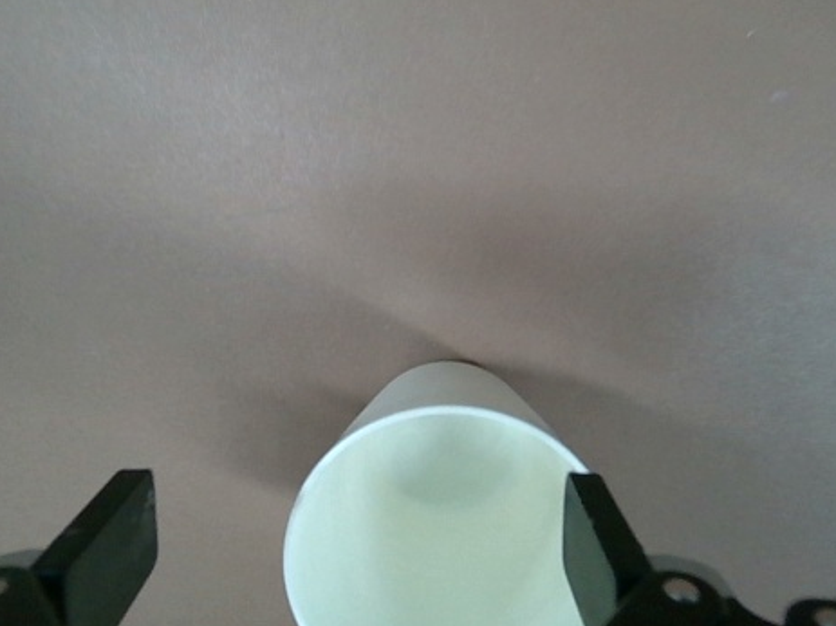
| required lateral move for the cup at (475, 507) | right |
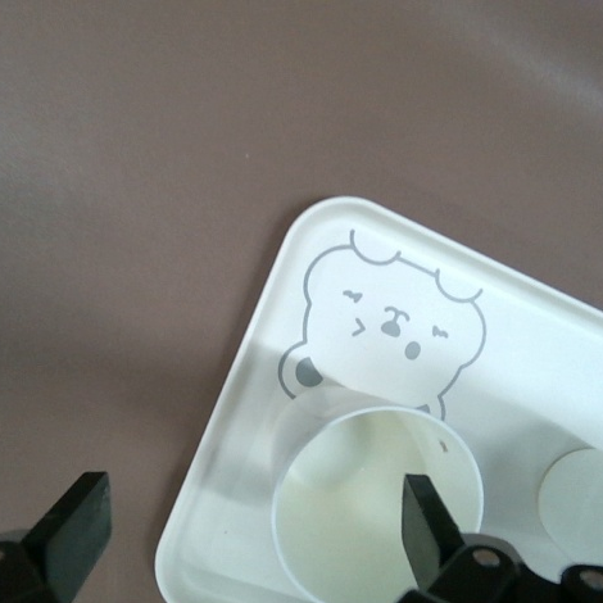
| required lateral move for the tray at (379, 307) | right |
